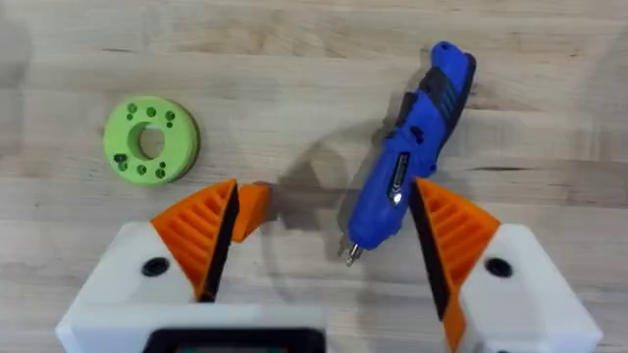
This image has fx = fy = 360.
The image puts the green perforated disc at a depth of 34.9 cm.
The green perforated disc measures 9.0 cm across.
